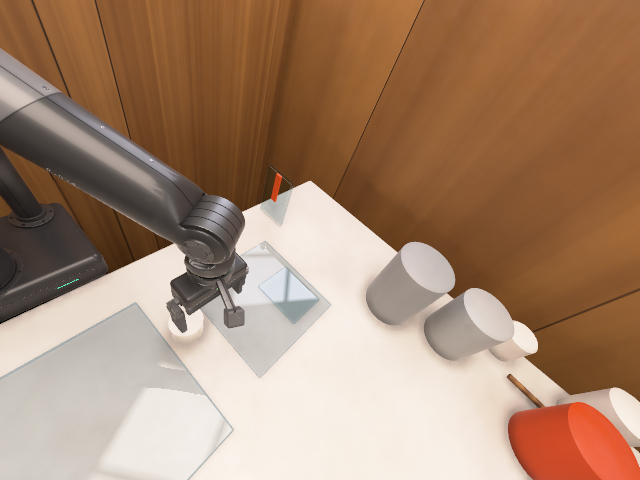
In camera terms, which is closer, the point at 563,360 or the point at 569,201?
the point at 569,201

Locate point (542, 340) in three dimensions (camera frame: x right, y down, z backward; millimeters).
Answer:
(1025, 463, -1187)

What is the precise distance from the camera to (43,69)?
0.750 m

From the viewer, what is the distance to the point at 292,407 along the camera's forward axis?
2.177 feet

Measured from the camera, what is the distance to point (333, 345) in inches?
31.47

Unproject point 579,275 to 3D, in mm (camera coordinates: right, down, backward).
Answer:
(995, 136, -988)

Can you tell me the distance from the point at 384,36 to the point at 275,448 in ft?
4.668

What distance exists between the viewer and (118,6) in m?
0.777

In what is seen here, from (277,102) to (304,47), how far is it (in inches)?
13.29

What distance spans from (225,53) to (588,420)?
174.5 centimetres

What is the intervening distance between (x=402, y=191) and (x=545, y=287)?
723mm

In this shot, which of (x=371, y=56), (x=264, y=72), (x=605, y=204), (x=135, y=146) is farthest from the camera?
(x=264, y=72)

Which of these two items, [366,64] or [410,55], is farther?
[366,64]

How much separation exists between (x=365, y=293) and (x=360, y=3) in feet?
3.784

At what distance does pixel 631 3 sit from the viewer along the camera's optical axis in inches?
26.01

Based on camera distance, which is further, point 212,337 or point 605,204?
point 605,204

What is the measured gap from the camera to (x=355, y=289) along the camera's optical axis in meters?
0.959

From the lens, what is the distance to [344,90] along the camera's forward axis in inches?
48.88

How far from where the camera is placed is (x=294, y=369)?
72.2 cm

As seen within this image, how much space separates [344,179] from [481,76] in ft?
2.463

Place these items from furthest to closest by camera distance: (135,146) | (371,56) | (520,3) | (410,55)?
(371,56) > (410,55) > (520,3) > (135,146)

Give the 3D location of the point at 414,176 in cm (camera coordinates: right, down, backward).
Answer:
(44.6, -30.0, -121.7)

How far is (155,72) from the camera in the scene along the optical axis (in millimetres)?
963
